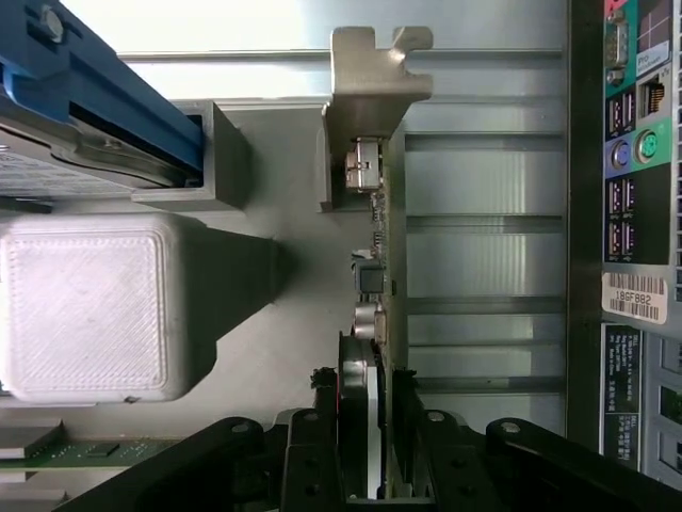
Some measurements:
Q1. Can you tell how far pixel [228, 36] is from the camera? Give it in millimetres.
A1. about 203 mm

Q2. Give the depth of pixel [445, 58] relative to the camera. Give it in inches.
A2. about 7.9 in

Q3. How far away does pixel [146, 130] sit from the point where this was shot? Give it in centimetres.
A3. about 11.9 cm

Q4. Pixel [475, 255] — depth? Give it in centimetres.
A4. about 20.4 cm

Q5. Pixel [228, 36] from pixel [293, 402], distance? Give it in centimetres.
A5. about 18.1 cm

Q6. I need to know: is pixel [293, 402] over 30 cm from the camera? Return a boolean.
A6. false

